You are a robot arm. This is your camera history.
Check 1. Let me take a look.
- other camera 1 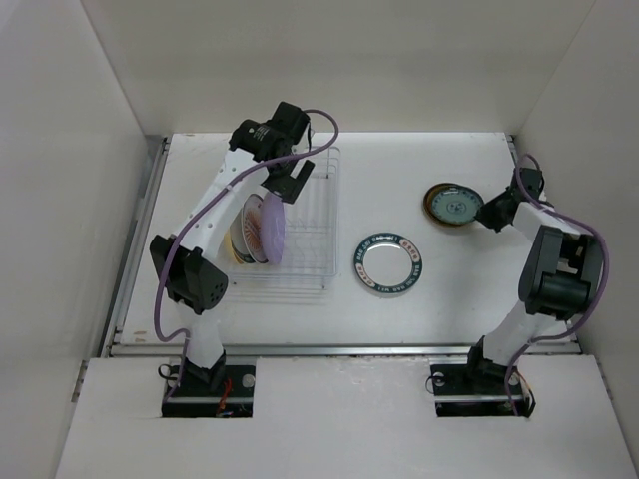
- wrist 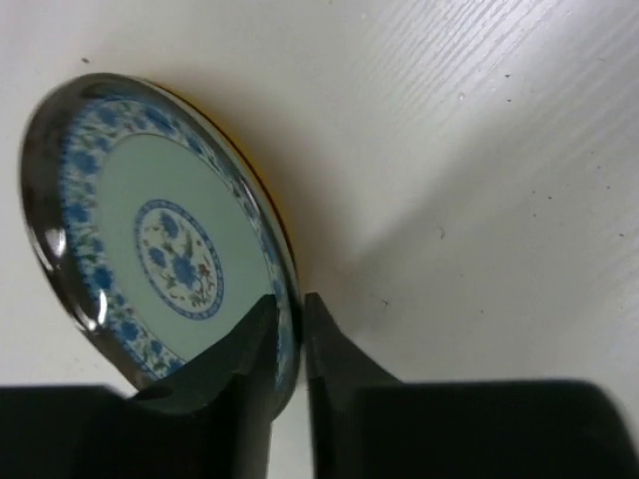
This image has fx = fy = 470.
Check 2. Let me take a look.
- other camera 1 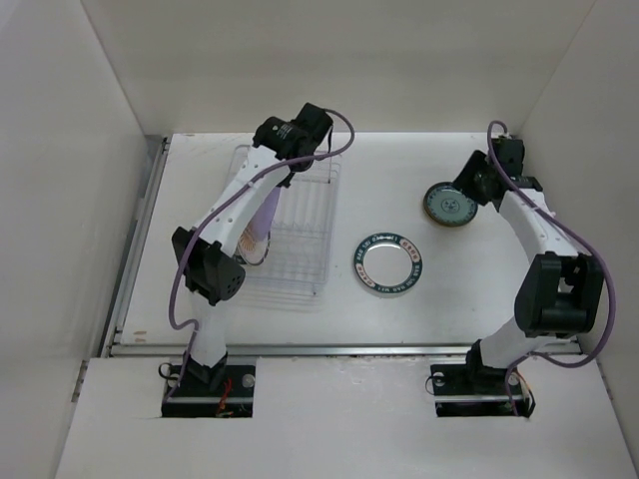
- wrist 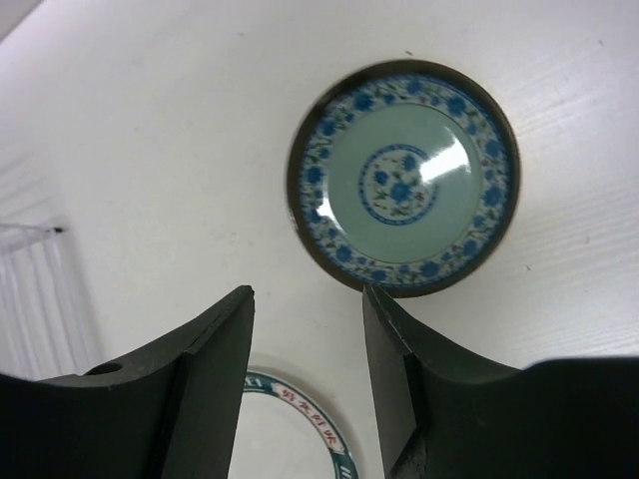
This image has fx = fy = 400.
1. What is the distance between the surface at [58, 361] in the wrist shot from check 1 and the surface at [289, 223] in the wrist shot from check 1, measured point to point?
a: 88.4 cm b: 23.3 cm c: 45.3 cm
b
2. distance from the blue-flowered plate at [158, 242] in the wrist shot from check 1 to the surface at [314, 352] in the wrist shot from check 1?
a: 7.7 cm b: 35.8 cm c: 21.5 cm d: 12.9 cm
d
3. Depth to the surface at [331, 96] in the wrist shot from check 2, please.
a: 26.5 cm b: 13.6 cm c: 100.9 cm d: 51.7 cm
a
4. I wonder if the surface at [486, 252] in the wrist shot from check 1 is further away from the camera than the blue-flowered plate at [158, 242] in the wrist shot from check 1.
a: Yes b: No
b
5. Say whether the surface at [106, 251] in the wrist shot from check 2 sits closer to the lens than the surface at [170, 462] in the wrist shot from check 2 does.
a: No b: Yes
a
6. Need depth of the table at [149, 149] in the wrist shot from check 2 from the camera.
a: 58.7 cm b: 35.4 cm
b
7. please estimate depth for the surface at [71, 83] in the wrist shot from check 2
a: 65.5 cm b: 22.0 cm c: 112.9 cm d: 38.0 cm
d
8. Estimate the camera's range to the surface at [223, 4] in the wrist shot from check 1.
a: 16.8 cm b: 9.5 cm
a
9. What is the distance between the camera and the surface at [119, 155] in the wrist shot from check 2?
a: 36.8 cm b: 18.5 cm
a
